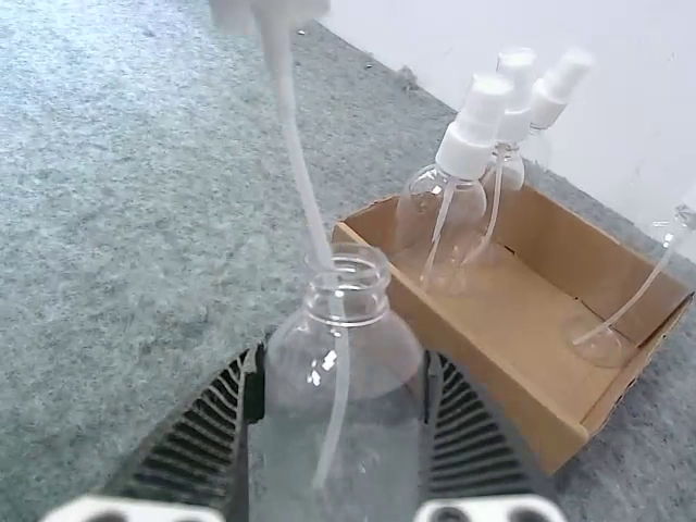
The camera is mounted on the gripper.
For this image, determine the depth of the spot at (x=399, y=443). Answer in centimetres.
12.7 cm
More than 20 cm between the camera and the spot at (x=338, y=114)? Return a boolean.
True
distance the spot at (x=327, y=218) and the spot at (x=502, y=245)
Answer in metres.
0.131 m
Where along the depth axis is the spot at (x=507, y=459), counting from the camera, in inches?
3.4 in
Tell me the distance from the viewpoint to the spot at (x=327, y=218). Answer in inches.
13.8 in
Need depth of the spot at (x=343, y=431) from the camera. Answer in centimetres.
12.1 cm
